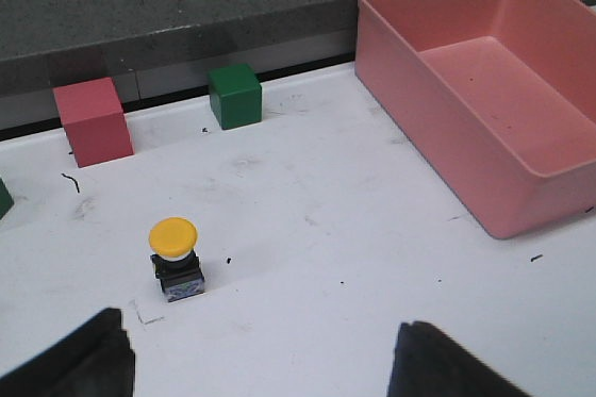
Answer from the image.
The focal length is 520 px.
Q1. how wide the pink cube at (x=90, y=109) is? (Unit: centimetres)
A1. ~5.7cm.

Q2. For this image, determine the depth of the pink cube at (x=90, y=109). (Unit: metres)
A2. ~0.517m.

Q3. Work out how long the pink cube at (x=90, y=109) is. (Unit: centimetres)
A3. ~8.2cm.

